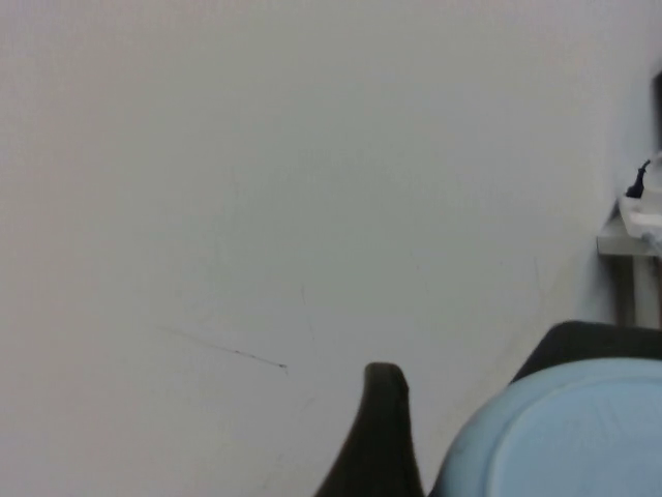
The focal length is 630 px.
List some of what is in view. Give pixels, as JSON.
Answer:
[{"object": "cup", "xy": [567, 440]}]

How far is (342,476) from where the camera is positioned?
0.253 ft
